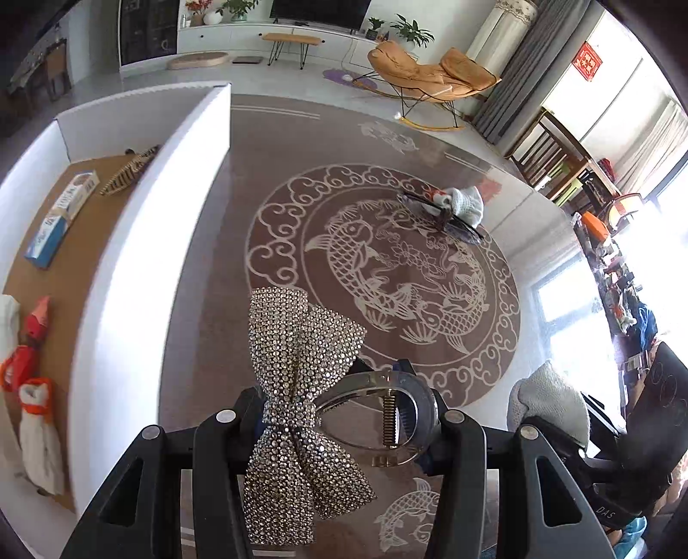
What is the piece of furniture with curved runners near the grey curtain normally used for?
It is a rocking chair, used for sitting and gently rocking back and forth.
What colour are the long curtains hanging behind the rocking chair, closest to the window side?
Dark grey
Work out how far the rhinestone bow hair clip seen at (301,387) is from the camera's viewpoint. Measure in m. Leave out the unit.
0.082
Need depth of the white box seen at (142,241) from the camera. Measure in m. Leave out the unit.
0.133
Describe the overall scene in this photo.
A robot gripper holds a sparkly bow-shaped accessory over a glossy brown table decorated with a circular fish pattern. An open white-walled box with a few items inside stands on the left, and a second black gripper is at the lower right. Behind the table is a bright living room with a rocking chair, a small bench, plants and a television.
